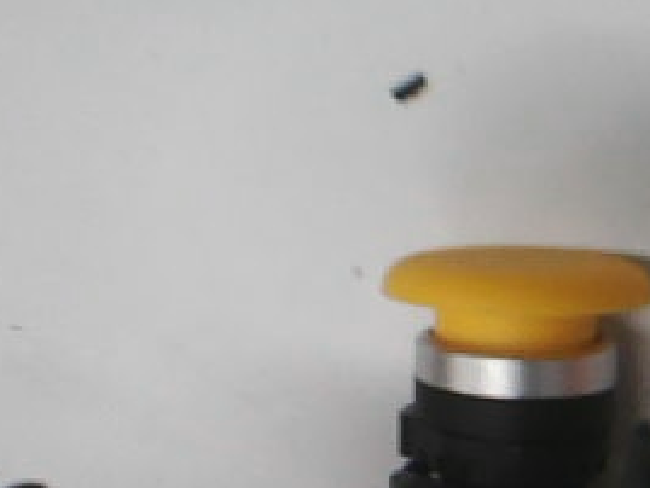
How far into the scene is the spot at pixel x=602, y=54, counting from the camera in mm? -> about 182 millimetres
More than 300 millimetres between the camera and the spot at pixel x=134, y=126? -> no
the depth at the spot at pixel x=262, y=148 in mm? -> about 200 millimetres
